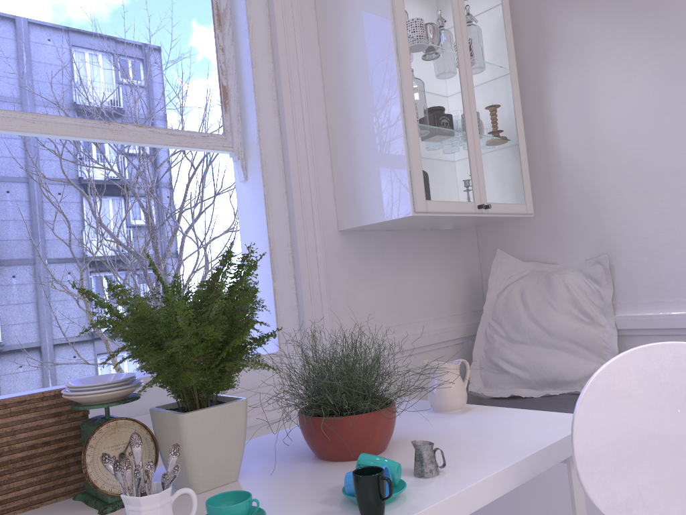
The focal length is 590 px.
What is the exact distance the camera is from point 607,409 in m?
1.13

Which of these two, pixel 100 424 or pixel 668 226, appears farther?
pixel 668 226

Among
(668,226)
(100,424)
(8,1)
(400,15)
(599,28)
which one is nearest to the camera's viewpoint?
(100,424)

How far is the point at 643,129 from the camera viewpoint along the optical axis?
7.85ft

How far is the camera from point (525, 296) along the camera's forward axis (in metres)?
2.61

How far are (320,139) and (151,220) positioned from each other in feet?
5.54

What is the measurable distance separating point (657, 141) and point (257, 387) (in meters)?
1.81

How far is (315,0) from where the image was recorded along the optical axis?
7.83 ft

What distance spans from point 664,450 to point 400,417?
2.46ft

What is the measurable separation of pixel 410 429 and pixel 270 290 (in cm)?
80

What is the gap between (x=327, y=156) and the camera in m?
2.35

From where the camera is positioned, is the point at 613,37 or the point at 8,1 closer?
the point at 8,1

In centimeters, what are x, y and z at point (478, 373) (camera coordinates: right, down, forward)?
(61, 52, 266)

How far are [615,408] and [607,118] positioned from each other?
67.7 inches

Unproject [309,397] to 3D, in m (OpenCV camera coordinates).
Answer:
(-0.08, 0.33, 1.41)

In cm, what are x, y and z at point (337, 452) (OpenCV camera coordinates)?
(-1, 44, 134)

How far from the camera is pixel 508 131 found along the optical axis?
8.33 feet

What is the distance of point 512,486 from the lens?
121 cm

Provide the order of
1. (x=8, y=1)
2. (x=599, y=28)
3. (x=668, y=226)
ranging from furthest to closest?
(x=599, y=28), (x=668, y=226), (x=8, y=1)

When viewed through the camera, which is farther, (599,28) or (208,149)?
(599,28)

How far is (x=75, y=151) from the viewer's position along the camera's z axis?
4.98 meters

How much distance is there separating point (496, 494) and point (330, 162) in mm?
1498

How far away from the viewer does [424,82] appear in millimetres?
2175
